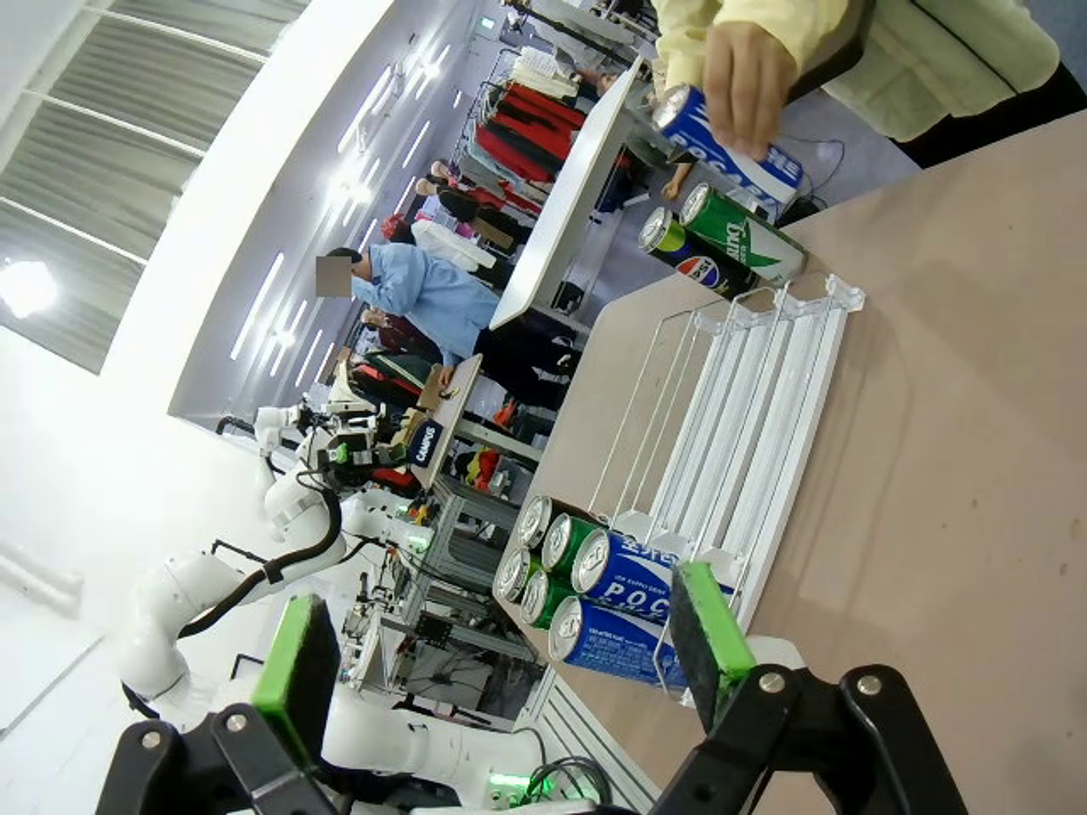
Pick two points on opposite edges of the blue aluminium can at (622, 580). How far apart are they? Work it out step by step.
Physical size ≈ 5.2 cm
Edges: (614, 607), (636, 542)
Size in pixels = √((636 - 614)² + (607 - 542)²) = 69 px
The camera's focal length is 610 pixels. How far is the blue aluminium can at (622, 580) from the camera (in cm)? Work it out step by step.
Depth = focal length · physical size / size in pixels = 610 · 5.2 / 69 = 46.0 cm
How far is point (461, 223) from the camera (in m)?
4.424
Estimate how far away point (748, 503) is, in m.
0.529
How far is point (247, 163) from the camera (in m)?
3.591
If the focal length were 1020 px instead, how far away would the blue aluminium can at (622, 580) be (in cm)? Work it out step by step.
Depth = focal length · physical size / size in pixels = 1020 · 5.2 / 69 = 76.9 cm
